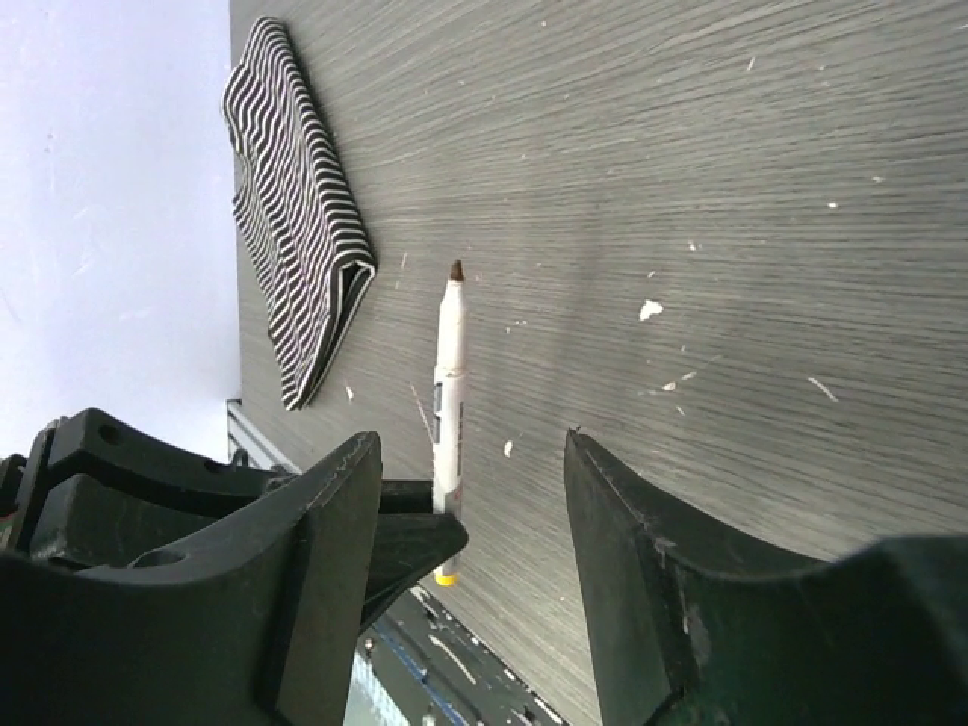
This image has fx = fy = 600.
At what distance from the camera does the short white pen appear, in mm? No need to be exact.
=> 165 mm.
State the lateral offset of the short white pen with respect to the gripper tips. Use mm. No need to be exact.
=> Left 5 mm.
